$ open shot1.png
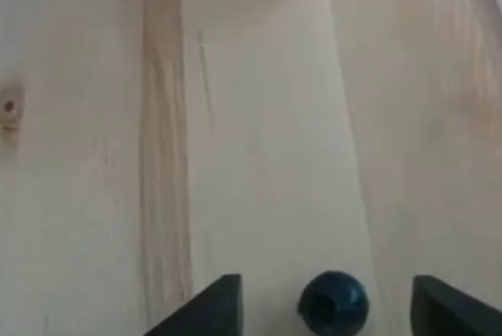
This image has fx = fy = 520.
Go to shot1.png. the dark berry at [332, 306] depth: 11.4 cm
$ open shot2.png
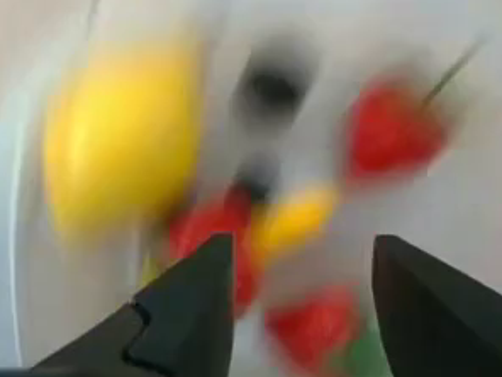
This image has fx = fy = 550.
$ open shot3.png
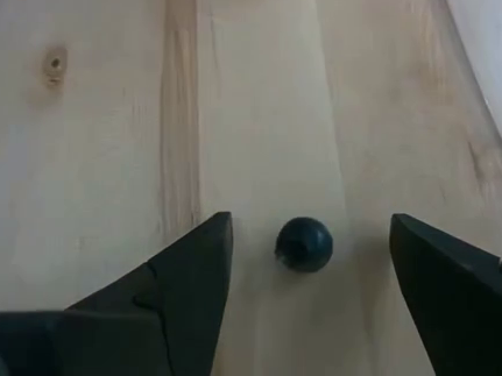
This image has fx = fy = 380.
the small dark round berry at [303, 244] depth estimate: 10.5 cm
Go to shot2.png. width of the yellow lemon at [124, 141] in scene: 3.7 cm
